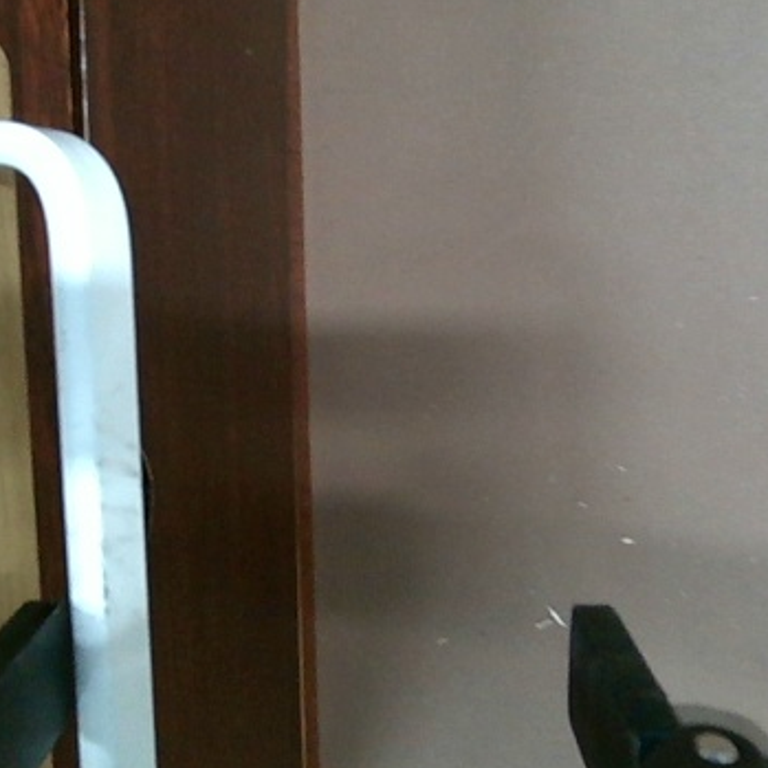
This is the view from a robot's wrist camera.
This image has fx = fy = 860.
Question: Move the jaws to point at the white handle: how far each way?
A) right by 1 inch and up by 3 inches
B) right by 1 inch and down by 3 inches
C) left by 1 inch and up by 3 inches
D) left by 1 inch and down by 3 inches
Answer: C)

